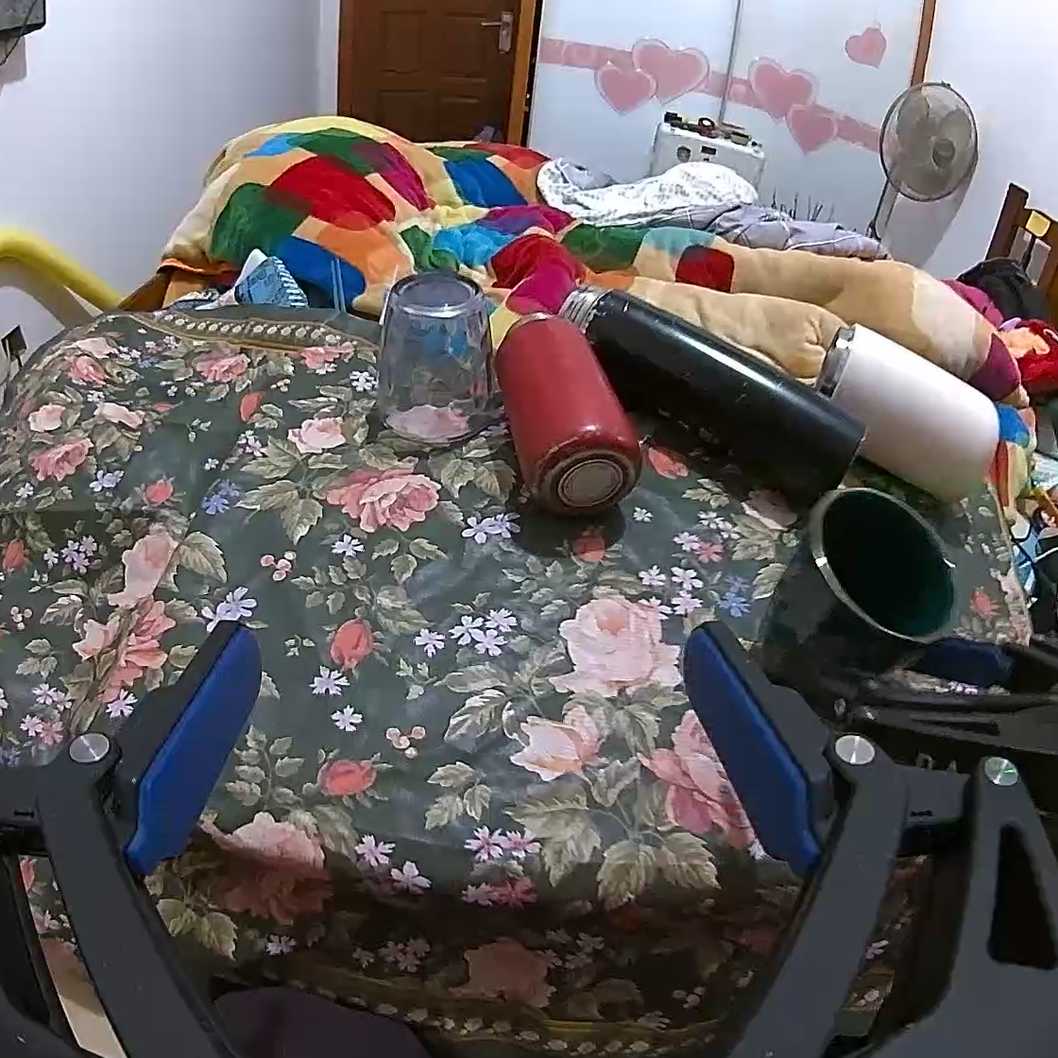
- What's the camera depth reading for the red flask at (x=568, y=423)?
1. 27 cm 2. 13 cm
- 1.
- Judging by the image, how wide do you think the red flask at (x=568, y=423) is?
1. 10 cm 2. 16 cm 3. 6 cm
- 3.
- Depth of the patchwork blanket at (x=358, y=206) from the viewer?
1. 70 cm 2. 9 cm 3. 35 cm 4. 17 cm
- 1.
